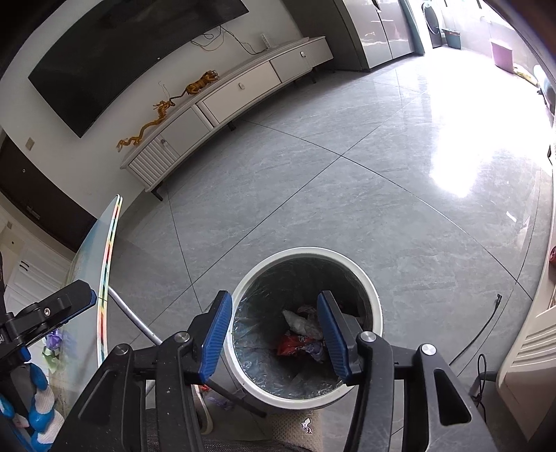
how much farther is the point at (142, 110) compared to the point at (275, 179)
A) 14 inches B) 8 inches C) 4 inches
B
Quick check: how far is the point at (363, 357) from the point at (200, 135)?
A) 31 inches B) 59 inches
B
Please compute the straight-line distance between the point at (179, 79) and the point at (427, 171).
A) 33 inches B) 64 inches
B
